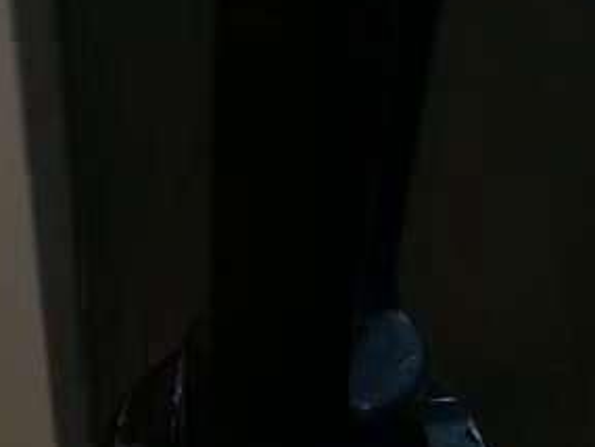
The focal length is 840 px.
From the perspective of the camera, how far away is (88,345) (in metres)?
0.643

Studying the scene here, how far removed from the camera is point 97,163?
1.972 feet

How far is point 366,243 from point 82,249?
1.907 ft

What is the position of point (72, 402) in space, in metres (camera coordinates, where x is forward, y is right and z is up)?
(0.631, -0.175, -0.139)

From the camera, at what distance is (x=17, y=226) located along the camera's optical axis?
0.563m

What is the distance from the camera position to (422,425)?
0.081 metres

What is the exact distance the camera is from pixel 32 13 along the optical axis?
531mm

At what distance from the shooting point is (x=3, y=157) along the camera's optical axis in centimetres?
54.6

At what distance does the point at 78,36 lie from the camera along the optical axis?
1.875 feet

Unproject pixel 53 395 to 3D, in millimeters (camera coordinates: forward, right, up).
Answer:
(612, -184, -130)

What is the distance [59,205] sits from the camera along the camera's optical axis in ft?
1.925

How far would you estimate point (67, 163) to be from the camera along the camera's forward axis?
23.38 inches

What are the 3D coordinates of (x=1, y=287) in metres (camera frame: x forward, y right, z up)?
(0.582, -0.212, -0.045)
